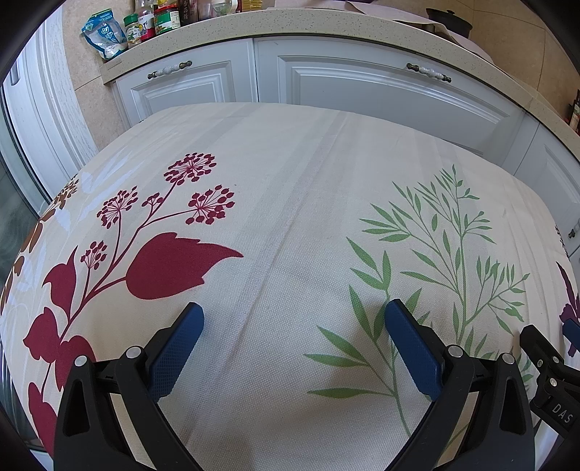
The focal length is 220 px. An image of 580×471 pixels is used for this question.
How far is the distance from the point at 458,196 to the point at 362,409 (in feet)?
0.642

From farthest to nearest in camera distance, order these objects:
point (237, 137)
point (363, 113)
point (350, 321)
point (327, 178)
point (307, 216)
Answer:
point (363, 113), point (237, 137), point (327, 178), point (307, 216), point (350, 321)

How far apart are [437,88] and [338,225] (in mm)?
516

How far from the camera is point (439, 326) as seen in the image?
100 millimetres

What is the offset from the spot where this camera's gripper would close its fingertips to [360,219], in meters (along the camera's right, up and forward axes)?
(0.047, 0.051, 0.017)

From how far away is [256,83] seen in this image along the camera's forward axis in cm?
40.0

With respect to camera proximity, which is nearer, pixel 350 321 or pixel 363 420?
pixel 363 420

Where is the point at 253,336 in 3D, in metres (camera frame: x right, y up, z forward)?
(-0.020, -0.047, 0.102)

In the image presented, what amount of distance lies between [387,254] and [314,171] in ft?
0.304

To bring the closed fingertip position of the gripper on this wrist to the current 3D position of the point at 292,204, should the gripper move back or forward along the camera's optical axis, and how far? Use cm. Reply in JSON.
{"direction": "forward", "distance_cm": 2.6}

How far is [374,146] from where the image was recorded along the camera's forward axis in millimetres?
209

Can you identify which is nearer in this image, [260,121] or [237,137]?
[237,137]

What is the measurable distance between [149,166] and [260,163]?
134 millimetres

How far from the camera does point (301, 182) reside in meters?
0.172

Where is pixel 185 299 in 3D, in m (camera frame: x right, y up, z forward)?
(-0.062, -0.033, 0.114)

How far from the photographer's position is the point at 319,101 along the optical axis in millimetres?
434

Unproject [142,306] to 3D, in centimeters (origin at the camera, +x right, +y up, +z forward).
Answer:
(-9.3, -3.9, 11.0)

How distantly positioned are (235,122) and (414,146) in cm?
22.6

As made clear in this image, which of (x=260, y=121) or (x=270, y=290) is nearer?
(x=270, y=290)

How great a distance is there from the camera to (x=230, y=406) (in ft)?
0.264

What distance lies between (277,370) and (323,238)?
3.22 inches

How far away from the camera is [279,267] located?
12.6 cm

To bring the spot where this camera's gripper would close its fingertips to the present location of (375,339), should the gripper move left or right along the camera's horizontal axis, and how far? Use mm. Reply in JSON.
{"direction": "right", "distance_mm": 42}

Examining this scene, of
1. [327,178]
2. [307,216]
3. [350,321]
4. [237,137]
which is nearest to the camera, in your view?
[350,321]

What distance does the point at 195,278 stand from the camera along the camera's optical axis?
4.80 inches

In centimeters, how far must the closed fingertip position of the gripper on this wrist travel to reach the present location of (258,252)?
3.5

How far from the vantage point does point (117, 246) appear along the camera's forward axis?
13.6cm
